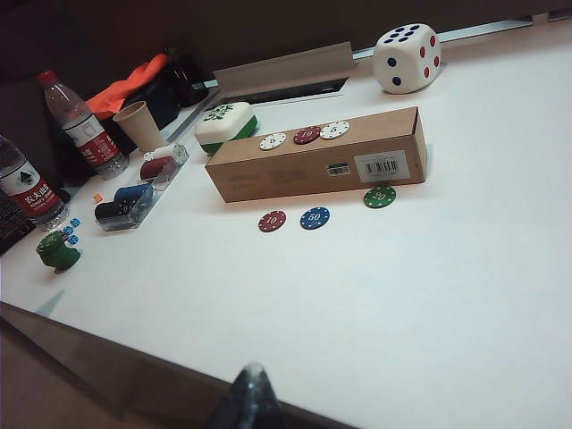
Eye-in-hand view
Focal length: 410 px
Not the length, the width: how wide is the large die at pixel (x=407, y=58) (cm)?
10.7 centimetres wide.
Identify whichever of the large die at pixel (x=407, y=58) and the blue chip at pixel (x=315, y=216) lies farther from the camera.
The large die is deeper.
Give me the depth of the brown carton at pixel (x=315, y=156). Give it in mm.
502 millimetres.
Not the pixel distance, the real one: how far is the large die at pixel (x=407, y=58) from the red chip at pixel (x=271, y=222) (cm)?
It's about 32.8 centimetres.
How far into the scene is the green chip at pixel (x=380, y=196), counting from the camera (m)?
I'd say 0.485 metres.
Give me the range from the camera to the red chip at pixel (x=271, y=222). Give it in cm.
Depth: 52.9 centimetres.
